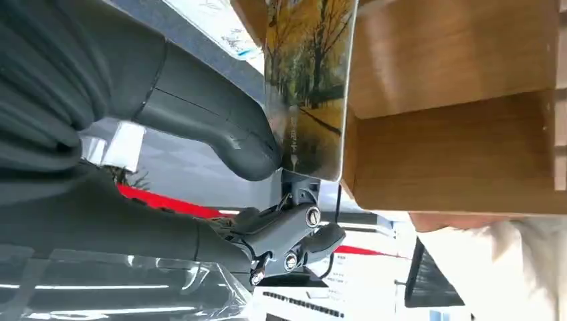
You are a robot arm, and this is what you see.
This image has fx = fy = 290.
What's the range from the camera to the point at (436,122) in millimeters? Number only. -> 180
the point at (448,297) vs the point at (502,125), which is further away -> point at (448,297)
If I'm looking through this camera, how far away is the point at (536,166) in millimeters? Number only. -> 143
